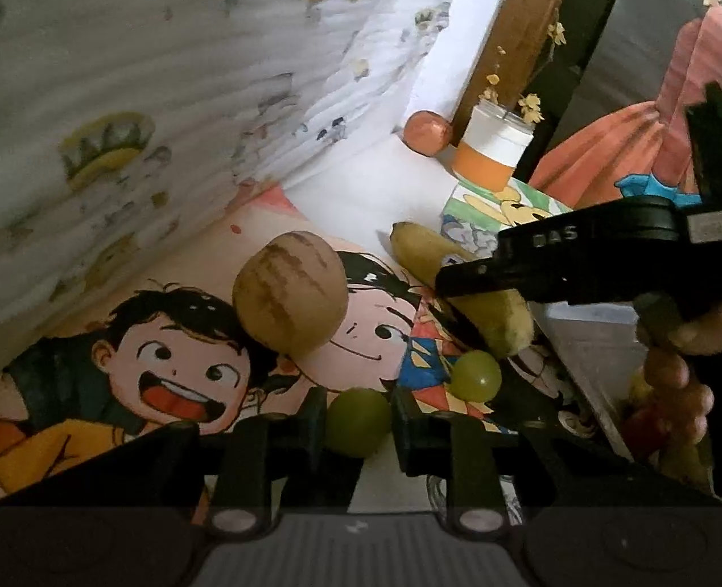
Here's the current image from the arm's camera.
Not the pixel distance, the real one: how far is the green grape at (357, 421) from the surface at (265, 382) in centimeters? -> 4.9 centimetres
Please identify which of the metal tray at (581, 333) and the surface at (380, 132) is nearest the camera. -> The metal tray at (581, 333)
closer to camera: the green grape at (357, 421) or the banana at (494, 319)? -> The green grape
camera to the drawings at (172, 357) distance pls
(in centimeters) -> 16.1 centimetres
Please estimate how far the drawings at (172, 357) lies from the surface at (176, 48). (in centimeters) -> 11.8 centimetres
